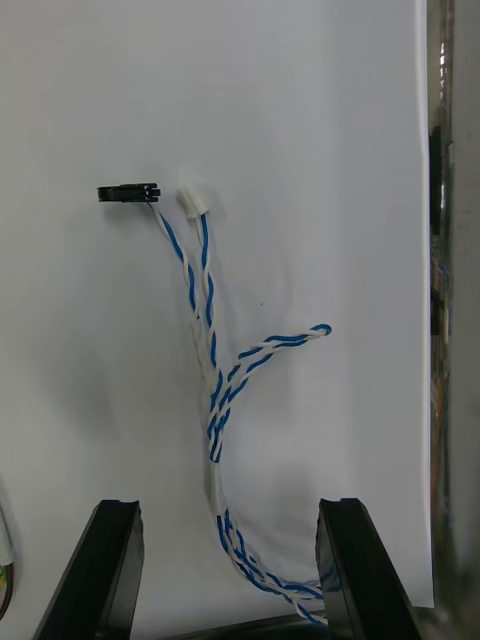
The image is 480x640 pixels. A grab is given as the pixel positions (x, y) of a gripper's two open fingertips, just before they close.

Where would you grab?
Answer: [[132, 131], [132, 246]]

